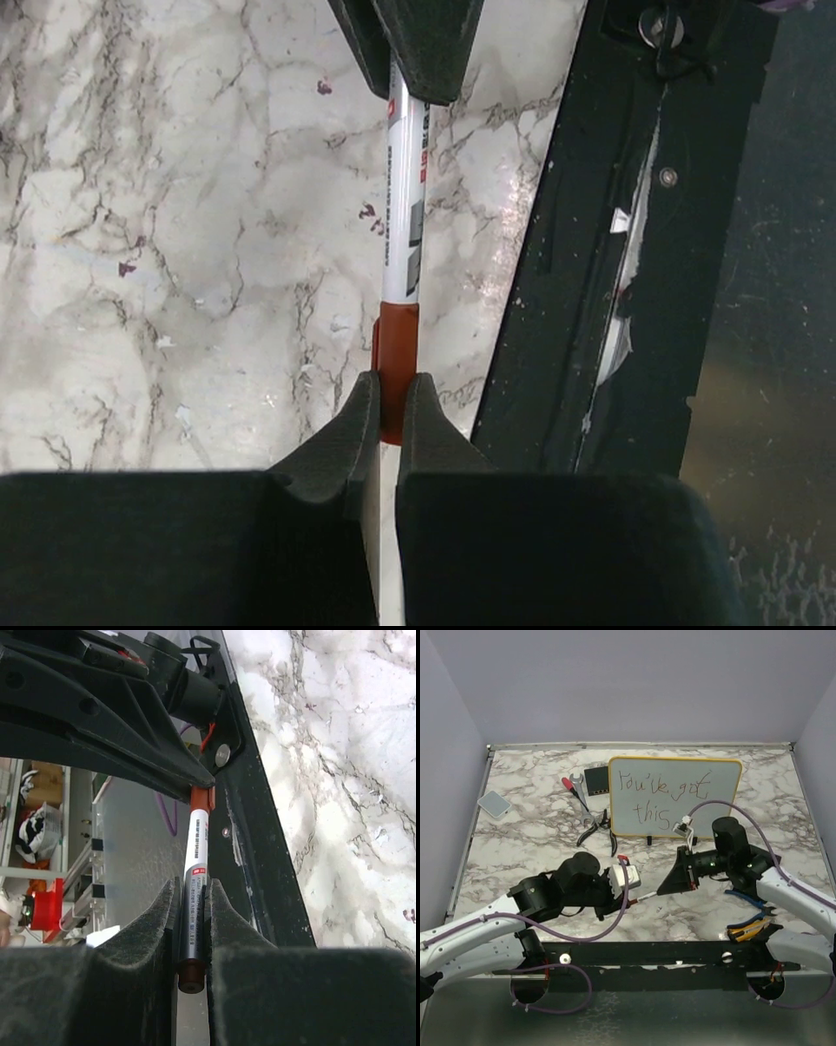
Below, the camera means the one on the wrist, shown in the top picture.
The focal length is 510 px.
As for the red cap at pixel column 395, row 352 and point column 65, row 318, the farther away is point column 65, row 318.
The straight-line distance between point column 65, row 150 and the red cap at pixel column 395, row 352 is 26 cm.
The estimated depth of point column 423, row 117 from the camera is 12 cm.
